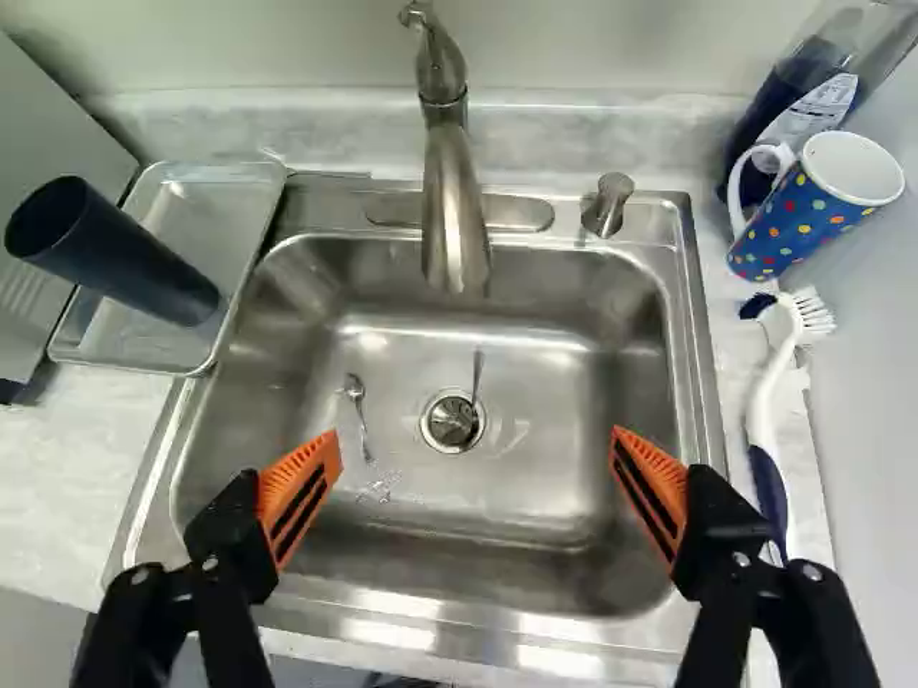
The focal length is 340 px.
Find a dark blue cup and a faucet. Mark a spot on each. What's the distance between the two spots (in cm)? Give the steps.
Dark blue cup: at (106, 247), depth ~ 31.0 cm
Faucet: at (452, 217), depth ~ 22.5 cm
Offset in the image plane ~ 32.6 cm
Depth offset = 31.0 - 22.5 = 8.5 cm
Distance = sqrt(offset in the image plane**2 + depth offset**2) = sqrt(32.6**2 + 8.5**2) = 33.7 cm
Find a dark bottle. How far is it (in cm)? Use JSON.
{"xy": [786, 99], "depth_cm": 30.5}
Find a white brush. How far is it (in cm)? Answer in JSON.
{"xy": [775, 376], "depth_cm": 34.1}
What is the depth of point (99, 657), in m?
0.08
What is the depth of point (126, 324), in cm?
44.1
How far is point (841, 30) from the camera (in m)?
0.28
